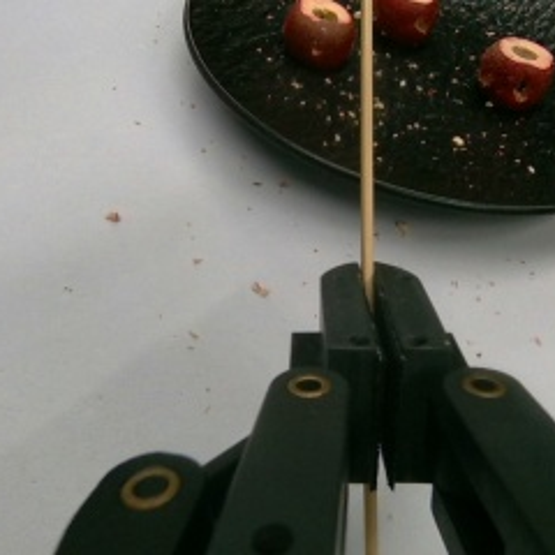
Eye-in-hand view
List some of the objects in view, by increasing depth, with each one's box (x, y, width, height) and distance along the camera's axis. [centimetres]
1. red brown round food: [282, 0, 74, 69]; 20.0 cm
2. red brown round food: [479, 37, 76, 74]; 20.0 cm

